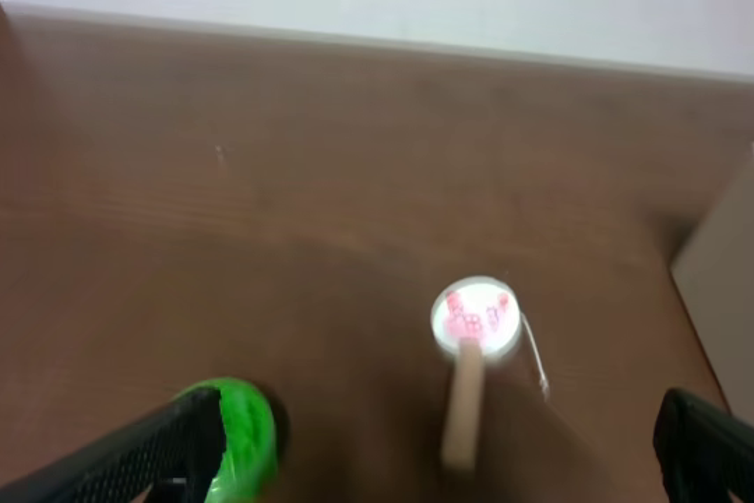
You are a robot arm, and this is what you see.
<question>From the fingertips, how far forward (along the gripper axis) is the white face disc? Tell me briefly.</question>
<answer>Approximately 142 millimetres.</answer>
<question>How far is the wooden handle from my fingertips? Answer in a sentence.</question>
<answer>It's 131 millimetres.</answer>
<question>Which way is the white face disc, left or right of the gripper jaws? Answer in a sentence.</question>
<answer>The answer is right.</answer>
